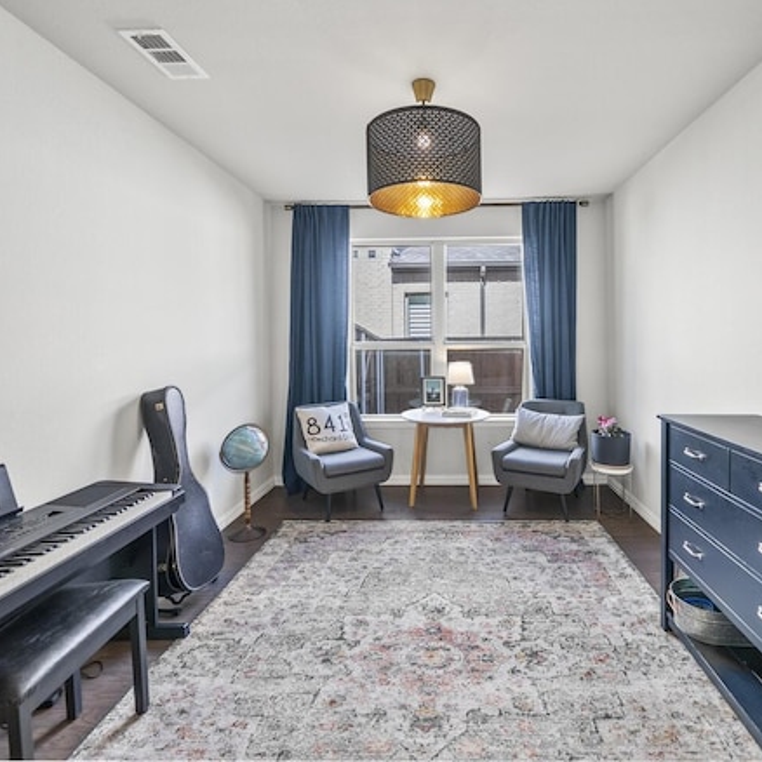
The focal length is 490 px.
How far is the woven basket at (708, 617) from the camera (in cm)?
206.1
